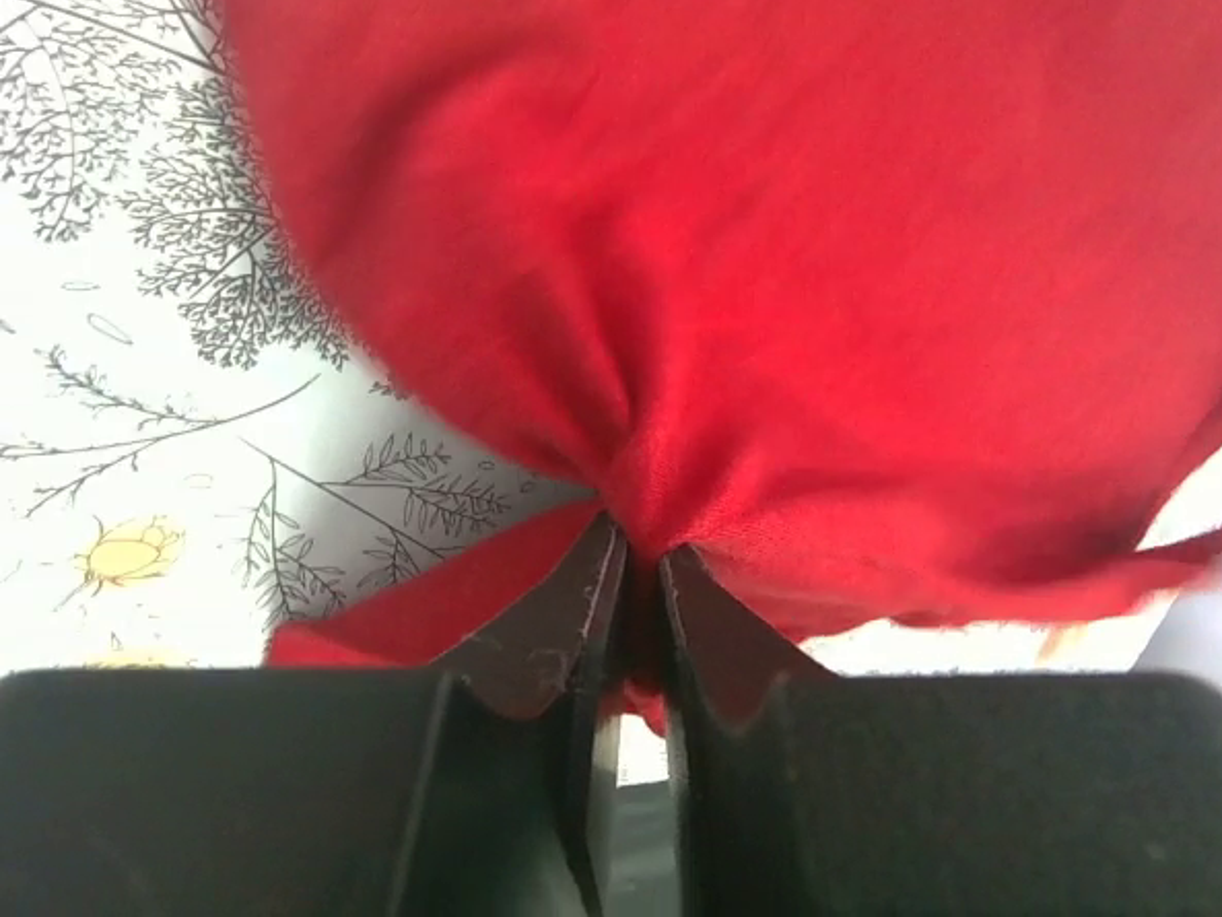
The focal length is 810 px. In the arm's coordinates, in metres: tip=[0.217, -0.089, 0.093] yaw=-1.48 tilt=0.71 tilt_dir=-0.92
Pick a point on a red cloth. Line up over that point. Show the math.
Red cloth: pixel (858, 248)
Where the gripper would land: (462, 380)
Gap right in the image ≈ 0.144 m
Gap up in the image ≈ 0.008 m
Image right, in the arm's axes = (cos(yaw), sin(yaw)) = (cos(-1.48), sin(-1.48)) = (0.091, -0.996)
Image up, in the arm's axes = (-sin(yaw), cos(yaw)) = (0.996, 0.091)
Move = gap right × image right + gap up × image up = 0.144 × (0.091, -0.996) + 0.008 × (0.996, 0.091) = (0.021, -0.143) m
New position = tip + move = (0.217, -0.089) + (0.021, -0.143) = (0.238, -0.232) m
Length of the move = √(0.021² + (-0.143)²) = 0.145 m
Lined up before moving (within 0.02 m)? 0.145 ≥ 0.02, so no
